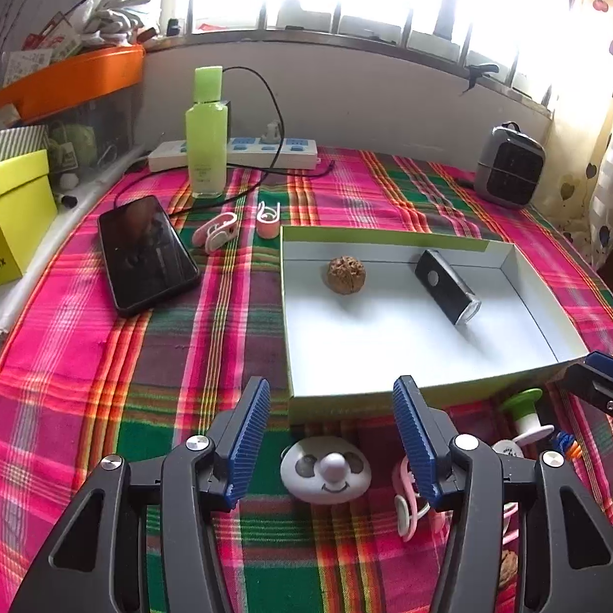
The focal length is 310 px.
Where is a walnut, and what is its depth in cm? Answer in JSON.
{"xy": [347, 276], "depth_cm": 22.3}
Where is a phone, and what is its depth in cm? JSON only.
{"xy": [147, 254], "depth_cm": 22.6}
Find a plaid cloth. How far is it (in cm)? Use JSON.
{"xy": [83, 365], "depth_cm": 15.8}
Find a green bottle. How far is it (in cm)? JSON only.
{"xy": [205, 133], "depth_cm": 26.6}
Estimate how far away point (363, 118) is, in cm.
53.0
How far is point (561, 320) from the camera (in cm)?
21.7
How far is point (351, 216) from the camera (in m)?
0.323
